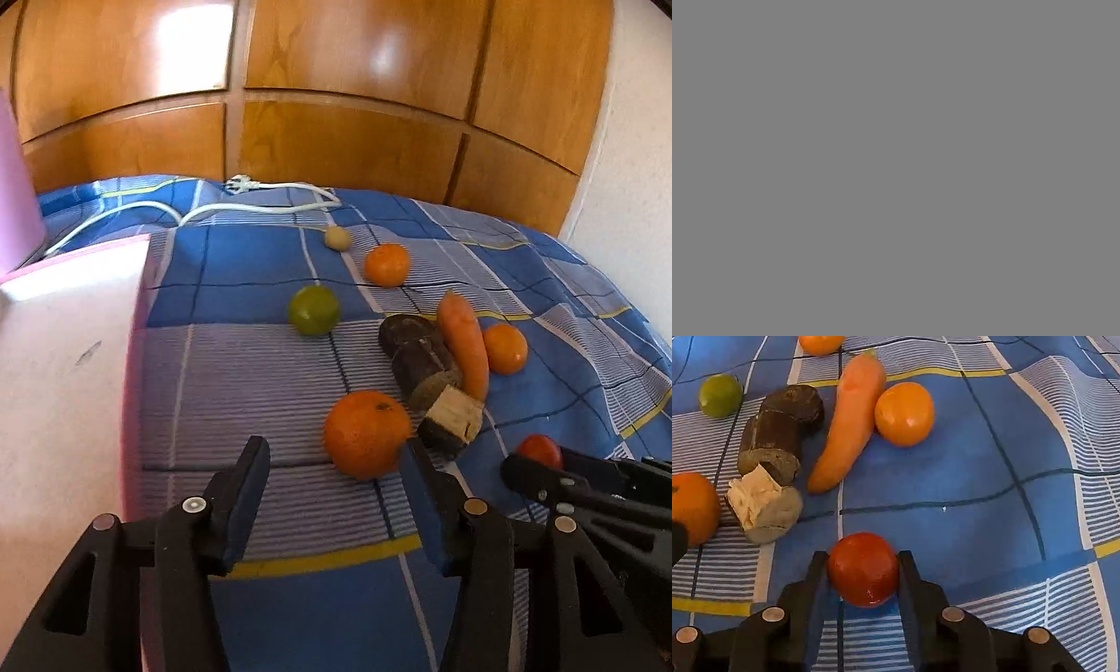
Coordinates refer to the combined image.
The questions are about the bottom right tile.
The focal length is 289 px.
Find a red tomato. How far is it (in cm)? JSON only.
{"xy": [863, 569], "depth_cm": 10.6}
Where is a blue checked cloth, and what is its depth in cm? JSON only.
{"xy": [1033, 417], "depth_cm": 15.6}
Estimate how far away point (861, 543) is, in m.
0.111
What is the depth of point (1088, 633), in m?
0.092
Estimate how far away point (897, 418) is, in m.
0.149
